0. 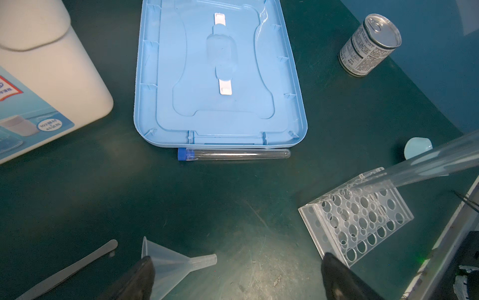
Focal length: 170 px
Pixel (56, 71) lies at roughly fourteen centimetres from the camera.
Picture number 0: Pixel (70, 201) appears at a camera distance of eighteen centimetres.
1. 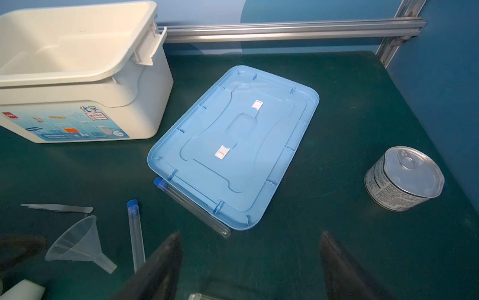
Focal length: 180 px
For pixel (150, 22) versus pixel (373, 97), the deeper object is pixel (373, 97).
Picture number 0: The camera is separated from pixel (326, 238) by twenty centimetres.
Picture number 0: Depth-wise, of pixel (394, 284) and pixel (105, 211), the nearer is pixel (105, 211).
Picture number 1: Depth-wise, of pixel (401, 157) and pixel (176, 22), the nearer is pixel (401, 157).
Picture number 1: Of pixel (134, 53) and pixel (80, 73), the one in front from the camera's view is pixel (80, 73).
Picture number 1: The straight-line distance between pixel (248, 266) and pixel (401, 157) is twenty-seven centimetres.
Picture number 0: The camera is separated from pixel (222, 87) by twenty-six centimetres.
